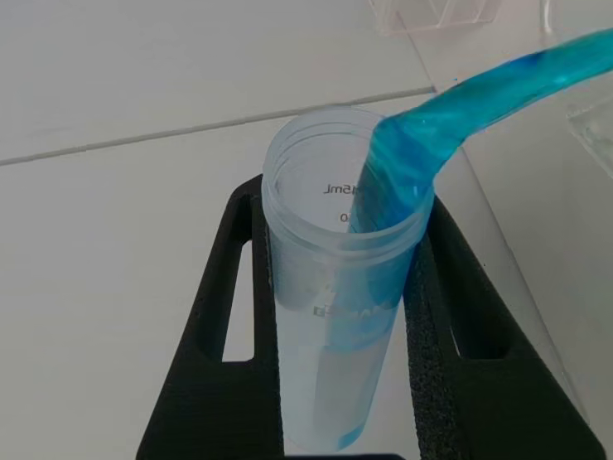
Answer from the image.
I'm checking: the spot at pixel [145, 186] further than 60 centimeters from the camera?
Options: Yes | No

No

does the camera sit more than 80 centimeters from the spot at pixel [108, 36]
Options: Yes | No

No

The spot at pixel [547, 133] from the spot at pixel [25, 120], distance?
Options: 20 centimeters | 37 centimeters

37 centimeters

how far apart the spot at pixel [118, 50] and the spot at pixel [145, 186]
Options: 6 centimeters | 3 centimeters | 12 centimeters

12 centimeters

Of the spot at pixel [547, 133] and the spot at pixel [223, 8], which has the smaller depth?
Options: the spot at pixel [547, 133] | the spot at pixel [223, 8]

the spot at pixel [547, 133]

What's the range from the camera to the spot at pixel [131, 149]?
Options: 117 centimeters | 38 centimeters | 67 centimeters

38 centimeters

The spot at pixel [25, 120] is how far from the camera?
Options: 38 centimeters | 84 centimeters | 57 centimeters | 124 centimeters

38 centimeters

